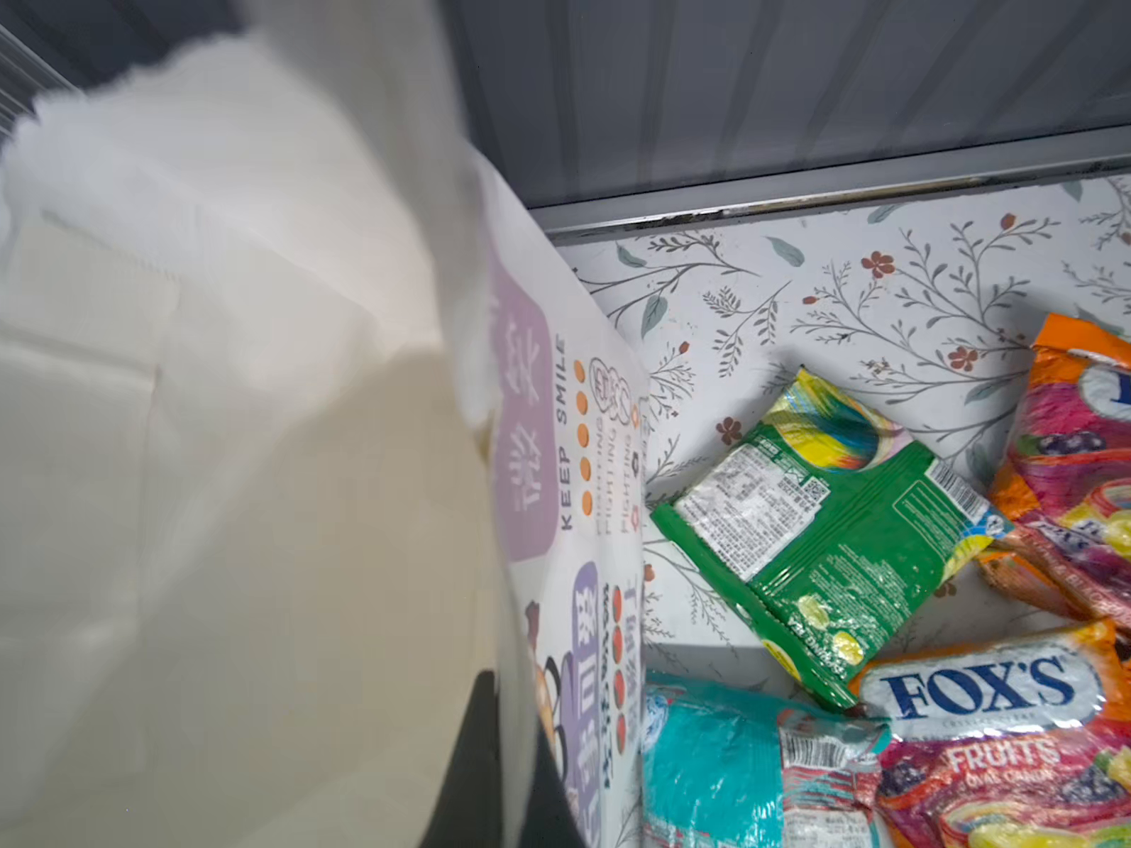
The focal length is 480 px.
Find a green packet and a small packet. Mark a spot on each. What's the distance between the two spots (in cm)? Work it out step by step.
Green packet: pixel (832, 521), depth ≈ 27.2 cm
Small packet: pixel (761, 773), depth ≈ 24.8 cm
Offset across the image ≈ 12.9 cm
Depth offset = 27.2 - 24.8 = 2.4 cm
Straight-line distance = √(offset across the image² + depth offset²) = √(12.9² + 2.4²) = 13.1 cm
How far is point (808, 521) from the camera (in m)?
0.28
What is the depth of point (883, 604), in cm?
26.1
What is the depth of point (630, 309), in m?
0.35
